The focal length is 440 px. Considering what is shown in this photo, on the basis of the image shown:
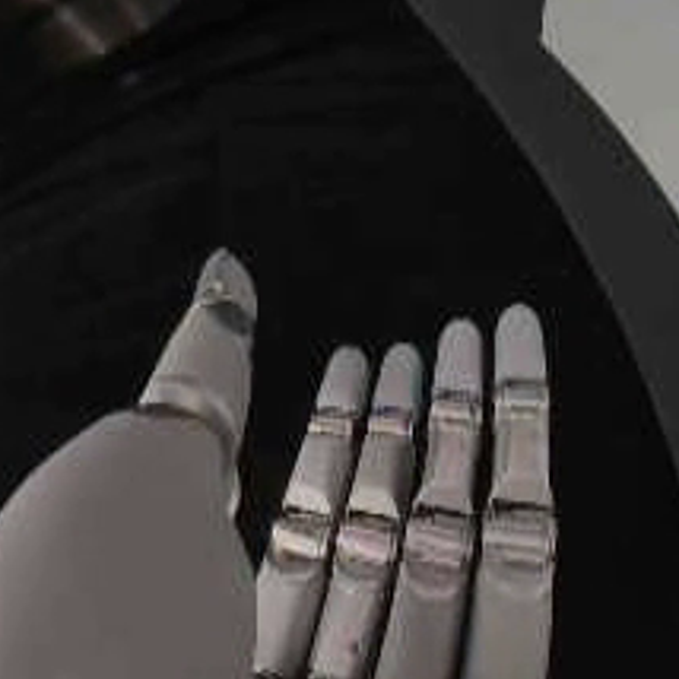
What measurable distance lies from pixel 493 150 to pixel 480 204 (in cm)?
13.9

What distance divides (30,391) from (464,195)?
3.068 ft

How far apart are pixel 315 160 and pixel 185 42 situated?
51.8cm

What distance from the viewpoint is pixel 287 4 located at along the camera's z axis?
104.4cm

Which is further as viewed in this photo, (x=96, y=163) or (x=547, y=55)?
(x=96, y=163)

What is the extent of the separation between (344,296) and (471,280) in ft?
0.712

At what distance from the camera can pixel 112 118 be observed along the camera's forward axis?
1.123m

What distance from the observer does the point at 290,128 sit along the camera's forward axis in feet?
3.212

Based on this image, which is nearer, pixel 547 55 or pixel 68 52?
pixel 547 55

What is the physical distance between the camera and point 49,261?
920 mm

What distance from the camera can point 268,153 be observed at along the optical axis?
947mm

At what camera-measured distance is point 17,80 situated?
3.246 ft

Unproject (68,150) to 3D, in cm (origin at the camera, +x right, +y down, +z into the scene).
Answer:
(-80.8, -51.6, 114.2)

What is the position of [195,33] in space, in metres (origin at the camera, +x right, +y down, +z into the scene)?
(-0.345, -0.685, 1.049)

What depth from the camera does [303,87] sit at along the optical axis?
3.446 ft

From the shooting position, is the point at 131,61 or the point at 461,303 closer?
the point at 461,303

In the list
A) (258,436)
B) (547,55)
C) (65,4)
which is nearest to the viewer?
(547,55)

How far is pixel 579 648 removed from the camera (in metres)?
0.430

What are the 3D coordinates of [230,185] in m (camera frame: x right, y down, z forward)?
(-0.229, -0.277, 0.921)

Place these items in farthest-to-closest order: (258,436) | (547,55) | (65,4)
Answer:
(65,4), (258,436), (547,55)

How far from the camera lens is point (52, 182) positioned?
108.6cm

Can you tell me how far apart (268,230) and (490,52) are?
526mm

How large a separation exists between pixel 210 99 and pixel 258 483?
2.871 ft
